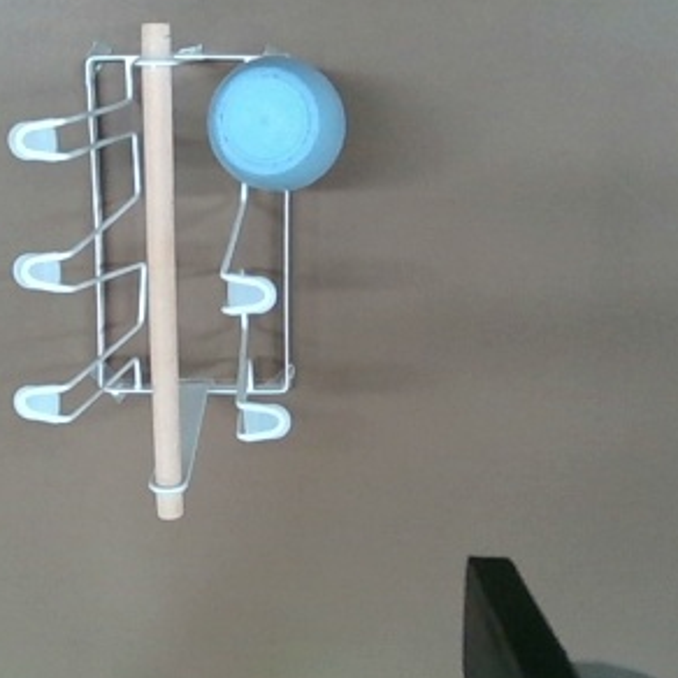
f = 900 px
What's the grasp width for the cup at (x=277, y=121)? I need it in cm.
I'd say 7 centimeters.
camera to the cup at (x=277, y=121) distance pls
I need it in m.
I'd say 0.44 meters.
